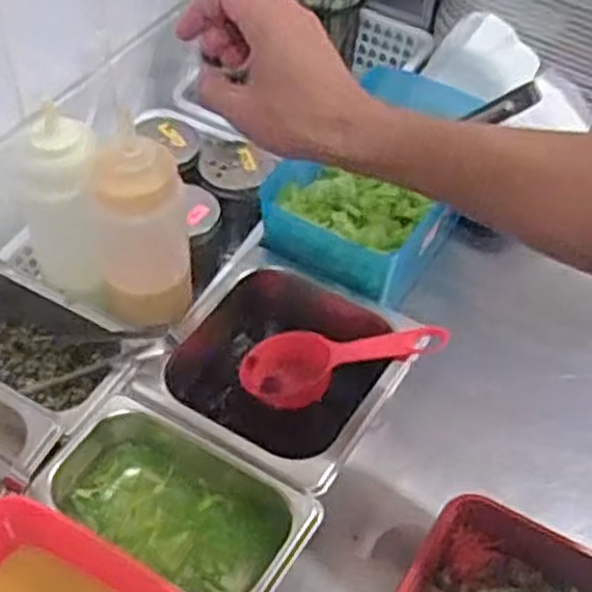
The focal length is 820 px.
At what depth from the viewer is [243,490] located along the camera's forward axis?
0.55 m

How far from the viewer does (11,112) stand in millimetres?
634

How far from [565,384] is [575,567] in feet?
0.63

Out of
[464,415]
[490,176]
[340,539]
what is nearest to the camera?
[490,176]

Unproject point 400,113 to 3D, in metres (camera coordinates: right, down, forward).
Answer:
(0.060, -0.101, 0.502)

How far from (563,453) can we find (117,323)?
361mm

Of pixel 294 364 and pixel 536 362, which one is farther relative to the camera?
pixel 536 362

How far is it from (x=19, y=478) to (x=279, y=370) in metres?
0.21

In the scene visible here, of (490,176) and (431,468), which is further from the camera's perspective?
(431,468)

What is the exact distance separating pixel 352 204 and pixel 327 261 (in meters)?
0.07

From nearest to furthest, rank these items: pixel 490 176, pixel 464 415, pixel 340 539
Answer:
1. pixel 490 176
2. pixel 340 539
3. pixel 464 415

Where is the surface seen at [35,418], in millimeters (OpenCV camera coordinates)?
(-176, 84, 544)

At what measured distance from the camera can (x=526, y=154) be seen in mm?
464

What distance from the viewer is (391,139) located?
0.49 m

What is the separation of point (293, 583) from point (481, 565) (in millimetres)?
131

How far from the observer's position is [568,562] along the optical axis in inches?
20.96

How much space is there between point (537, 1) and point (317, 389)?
418 mm

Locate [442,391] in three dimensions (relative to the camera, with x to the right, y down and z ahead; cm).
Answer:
(12.0, 8.0, 66.9)

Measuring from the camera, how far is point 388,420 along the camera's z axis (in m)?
0.64

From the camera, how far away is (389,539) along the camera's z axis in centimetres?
58.2

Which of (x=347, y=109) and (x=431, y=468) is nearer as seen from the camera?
(x=347, y=109)

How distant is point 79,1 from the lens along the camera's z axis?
2.406 ft

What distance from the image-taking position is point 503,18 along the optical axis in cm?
79.5
